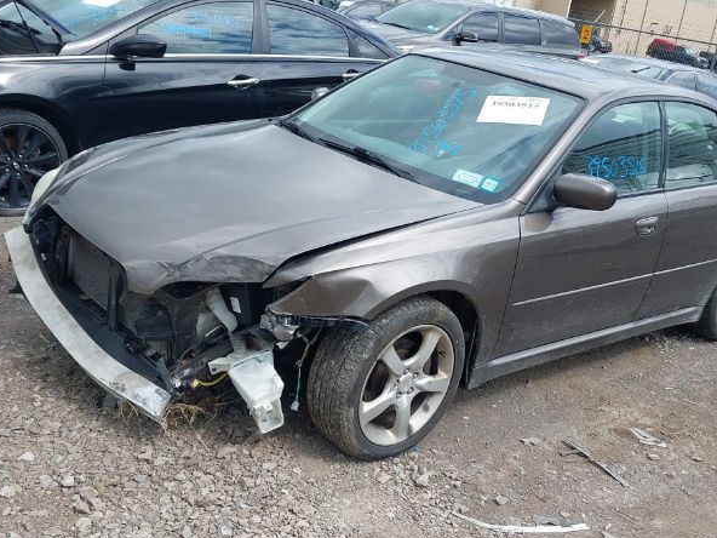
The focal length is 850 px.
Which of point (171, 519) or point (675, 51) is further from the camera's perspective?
point (675, 51)

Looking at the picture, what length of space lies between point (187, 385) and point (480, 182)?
1.54 metres

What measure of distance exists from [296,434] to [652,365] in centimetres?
247

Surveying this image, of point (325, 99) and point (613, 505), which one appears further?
point (325, 99)

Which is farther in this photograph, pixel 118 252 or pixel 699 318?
pixel 699 318

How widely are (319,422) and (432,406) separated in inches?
21.8

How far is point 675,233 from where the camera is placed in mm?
4417

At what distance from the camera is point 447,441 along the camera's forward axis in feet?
12.5

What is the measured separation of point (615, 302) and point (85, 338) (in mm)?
2557

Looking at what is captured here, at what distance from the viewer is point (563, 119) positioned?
395 cm

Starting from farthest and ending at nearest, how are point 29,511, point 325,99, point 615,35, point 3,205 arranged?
point 615,35 > point 3,205 > point 325,99 > point 29,511

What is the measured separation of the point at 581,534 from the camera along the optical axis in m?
3.31

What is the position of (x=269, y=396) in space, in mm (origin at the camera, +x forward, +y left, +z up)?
(3136, 326, -470)

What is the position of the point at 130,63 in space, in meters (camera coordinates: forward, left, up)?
(5.69, 1.51, 1.36)

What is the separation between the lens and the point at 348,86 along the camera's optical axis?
4.68m

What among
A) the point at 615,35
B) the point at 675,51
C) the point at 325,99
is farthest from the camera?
the point at 615,35

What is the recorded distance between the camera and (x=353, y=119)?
434 centimetres

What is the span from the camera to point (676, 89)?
15.5 ft

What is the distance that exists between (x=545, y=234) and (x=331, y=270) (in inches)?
44.3

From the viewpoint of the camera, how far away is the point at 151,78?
5813mm

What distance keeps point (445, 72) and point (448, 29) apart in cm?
772

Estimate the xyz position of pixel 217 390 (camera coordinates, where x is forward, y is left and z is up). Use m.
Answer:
(3.66, 0.60, -0.52)

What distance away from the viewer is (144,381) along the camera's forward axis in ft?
10.4
